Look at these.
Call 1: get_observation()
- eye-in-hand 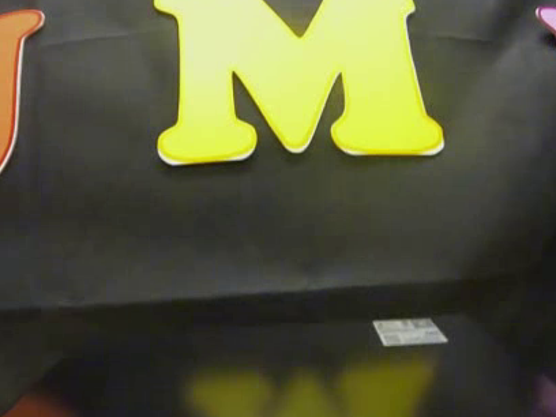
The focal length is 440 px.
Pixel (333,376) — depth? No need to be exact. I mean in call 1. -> 21 cm
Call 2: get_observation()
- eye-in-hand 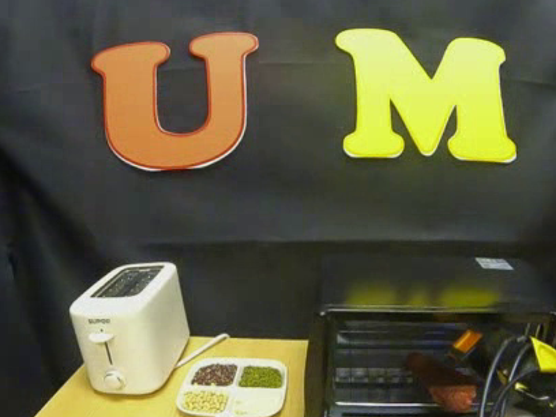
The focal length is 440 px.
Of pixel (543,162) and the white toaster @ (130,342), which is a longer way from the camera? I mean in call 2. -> pixel (543,162)
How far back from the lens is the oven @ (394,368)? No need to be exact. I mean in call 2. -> 52 cm
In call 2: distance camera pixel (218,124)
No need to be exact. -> 74 cm
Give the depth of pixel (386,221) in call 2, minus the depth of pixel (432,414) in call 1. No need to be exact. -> 60 cm
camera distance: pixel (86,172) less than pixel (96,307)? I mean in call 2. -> no
